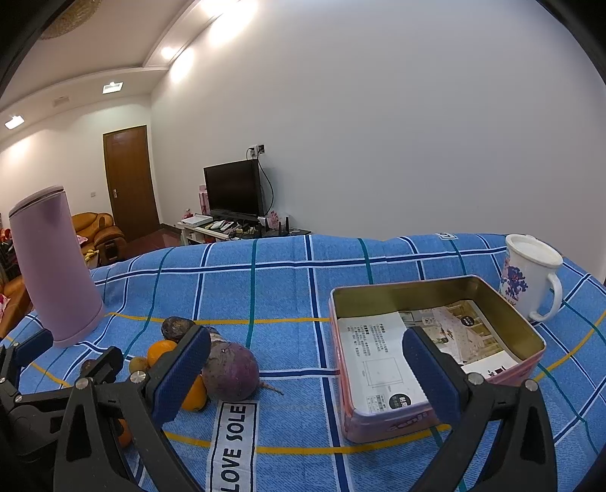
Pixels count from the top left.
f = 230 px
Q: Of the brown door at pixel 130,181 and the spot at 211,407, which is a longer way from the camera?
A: the brown door at pixel 130,181
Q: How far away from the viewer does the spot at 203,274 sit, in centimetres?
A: 31.3 cm
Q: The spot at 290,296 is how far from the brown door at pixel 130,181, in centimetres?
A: 446.5 cm
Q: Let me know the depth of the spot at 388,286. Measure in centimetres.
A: 24.9 cm
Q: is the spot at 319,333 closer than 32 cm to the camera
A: yes
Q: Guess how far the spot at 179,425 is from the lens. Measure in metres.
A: 0.138 m
